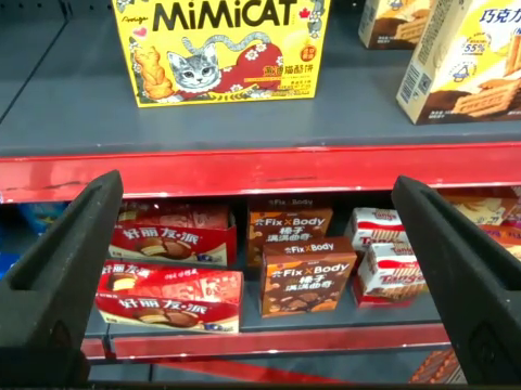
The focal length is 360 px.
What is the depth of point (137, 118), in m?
0.341
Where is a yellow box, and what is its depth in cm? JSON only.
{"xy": [215, 49], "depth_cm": 32.1}
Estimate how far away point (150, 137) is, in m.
0.321
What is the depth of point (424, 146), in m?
0.338
